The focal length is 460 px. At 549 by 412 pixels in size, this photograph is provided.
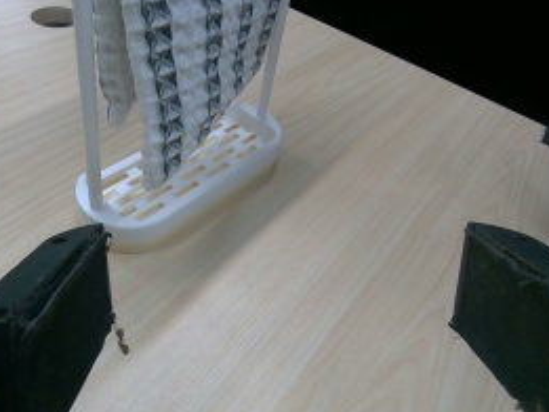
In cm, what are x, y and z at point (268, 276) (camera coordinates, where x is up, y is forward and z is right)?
(-4.4, 28.5, -0.4)

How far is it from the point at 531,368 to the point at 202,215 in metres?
0.250

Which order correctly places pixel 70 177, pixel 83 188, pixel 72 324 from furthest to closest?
1. pixel 70 177
2. pixel 83 188
3. pixel 72 324

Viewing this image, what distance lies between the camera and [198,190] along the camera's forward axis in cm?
29.0

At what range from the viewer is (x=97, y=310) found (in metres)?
0.084

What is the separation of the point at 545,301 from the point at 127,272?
0.234 meters

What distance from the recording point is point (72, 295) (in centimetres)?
7.4

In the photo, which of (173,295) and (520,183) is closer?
(173,295)

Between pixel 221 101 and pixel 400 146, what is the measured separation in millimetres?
218

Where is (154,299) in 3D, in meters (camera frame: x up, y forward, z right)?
(-0.053, 0.256, -0.069)

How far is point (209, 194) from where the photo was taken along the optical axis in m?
0.295

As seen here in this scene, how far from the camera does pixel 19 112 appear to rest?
1.134ft

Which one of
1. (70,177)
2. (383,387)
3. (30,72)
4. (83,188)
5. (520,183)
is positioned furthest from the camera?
(520,183)

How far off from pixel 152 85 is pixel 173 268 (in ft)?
0.401

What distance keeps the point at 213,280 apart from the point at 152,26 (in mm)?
151

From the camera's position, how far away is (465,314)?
0.302ft

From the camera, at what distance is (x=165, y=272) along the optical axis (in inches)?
10.67

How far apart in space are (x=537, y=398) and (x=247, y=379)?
0.182 metres

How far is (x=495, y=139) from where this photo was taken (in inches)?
18.08

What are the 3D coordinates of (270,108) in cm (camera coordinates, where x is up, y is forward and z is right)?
(8.9, 41.8, -0.5)

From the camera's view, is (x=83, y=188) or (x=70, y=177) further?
(x=70, y=177)

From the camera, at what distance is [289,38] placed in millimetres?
528

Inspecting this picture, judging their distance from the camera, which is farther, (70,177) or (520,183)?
(520,183)
